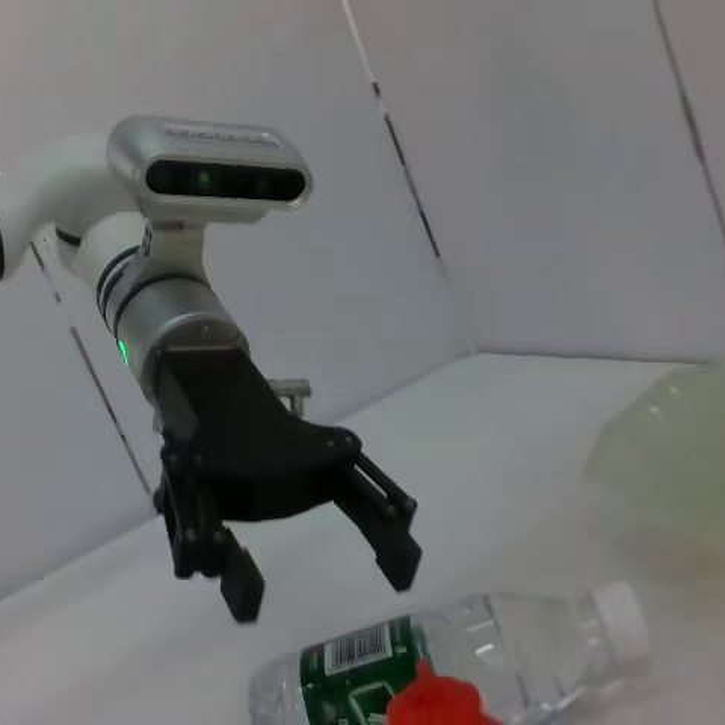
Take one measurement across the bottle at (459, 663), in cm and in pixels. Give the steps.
Physical size ≈ 17.7 cm
Opposite edges: (251, 682), (648, 646)
Apparent size = √((648 − 251)² + (682 − 646)²) = 399 px
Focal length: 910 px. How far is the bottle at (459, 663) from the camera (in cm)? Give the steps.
Distance = focal length × physical size / apparent size = 910 × 17.7 / 399 = 40.4 cm
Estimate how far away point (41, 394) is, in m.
0.909
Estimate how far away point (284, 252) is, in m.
0.982
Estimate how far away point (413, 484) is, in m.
0.744
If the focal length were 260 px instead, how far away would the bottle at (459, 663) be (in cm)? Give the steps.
Distance = focal length × physical size / apparent size = 260 × 17.7 / 399 = 11.5 cm
